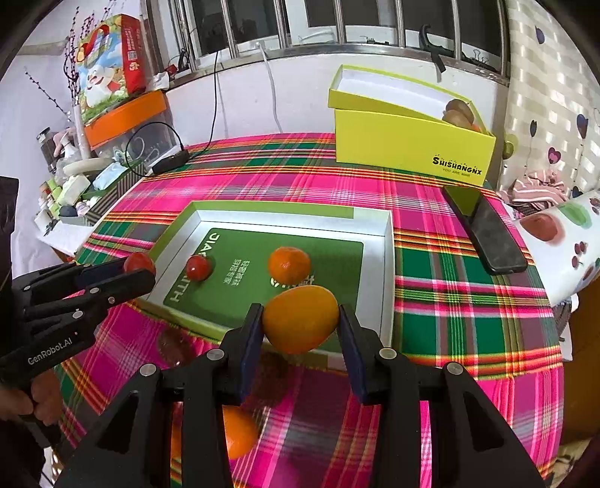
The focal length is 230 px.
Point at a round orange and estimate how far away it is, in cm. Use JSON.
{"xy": [288, 263], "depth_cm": 19.2}
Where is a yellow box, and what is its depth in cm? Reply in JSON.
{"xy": [388, 116], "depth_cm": 28.1}
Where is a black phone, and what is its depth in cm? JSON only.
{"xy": [497, 251], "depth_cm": 19.3}
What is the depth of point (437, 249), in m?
0.22
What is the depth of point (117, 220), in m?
0.36
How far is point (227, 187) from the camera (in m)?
0.36
